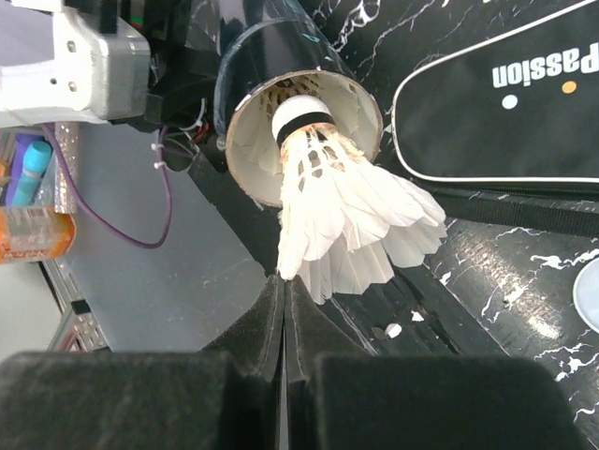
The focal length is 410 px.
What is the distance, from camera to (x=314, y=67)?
6.14 inches

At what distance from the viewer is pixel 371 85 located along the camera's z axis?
0.402m

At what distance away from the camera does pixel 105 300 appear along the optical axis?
0.718 metres

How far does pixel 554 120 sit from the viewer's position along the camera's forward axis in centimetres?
30.3

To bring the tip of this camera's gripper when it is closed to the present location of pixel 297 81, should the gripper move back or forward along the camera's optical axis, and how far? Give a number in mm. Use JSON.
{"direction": "forward", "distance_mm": 26}

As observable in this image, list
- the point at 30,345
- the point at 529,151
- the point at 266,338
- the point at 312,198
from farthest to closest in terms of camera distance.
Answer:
the point at 30,345 > the point at 529,151 > the point at 312,198 > the point at 266,338

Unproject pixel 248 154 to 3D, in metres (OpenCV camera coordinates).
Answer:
(-0.021, -0.029, 0.169)

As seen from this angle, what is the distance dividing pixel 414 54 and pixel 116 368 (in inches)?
15.76

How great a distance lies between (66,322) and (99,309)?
0.100 meters

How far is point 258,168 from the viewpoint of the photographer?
17.4 centimetres

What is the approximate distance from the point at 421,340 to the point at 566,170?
19.2cm

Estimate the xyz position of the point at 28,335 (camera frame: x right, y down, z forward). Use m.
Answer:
(-1.440, 0.585, 2.088)

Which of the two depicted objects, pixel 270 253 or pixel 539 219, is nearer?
pixel 539 219

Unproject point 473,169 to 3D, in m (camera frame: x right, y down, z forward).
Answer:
(0.141, -0.045, 0.332)

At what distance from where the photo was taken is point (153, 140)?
1.987ft

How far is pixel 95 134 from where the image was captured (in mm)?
704

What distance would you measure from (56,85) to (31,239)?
0.410 metres

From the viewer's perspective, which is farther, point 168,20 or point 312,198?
point 168,20

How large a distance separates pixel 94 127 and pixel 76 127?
0.194ft

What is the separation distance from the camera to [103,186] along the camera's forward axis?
2.298 ft

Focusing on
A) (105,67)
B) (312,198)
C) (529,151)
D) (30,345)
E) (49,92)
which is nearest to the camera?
(312,198)

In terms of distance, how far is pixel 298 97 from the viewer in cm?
17.1

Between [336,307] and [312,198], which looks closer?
[312,198]

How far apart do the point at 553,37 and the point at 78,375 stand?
1.214 ft

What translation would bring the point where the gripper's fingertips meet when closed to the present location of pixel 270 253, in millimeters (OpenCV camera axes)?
(-30, 13, 336)

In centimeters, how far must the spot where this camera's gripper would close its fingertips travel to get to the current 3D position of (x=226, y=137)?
6.0

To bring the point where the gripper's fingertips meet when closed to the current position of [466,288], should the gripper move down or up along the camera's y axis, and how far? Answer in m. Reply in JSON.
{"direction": "down", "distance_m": 0.034}
